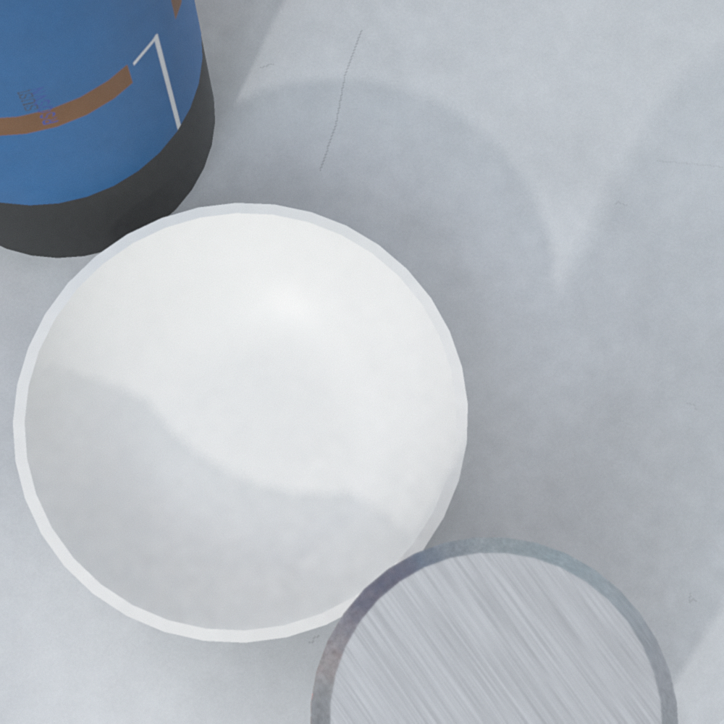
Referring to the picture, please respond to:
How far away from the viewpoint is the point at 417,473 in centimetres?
42.5

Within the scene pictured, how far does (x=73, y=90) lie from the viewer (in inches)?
14.58

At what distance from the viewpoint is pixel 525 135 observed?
0.473 m

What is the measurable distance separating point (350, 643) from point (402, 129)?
0.199m

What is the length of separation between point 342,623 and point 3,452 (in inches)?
6.18

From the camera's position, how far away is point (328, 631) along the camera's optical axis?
1.410ft

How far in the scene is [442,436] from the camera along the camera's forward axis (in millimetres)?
419

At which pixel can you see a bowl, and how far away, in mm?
[240, 421], 443 mm

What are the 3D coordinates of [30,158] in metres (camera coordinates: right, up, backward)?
(-0.082, 0.051, -0.395)

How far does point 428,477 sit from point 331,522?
32 millimetres

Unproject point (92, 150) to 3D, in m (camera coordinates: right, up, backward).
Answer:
(-0.068, 0.053, -0.402)

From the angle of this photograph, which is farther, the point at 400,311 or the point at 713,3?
the point at 713,3

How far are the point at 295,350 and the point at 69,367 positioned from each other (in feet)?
0.208

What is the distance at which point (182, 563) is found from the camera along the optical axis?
42.7 centimetres

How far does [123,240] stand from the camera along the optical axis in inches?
16.80

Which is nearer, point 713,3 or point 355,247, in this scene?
point 355,247

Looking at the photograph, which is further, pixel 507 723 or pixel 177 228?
pixel 177 228

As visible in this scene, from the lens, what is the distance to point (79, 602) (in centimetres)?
43.2
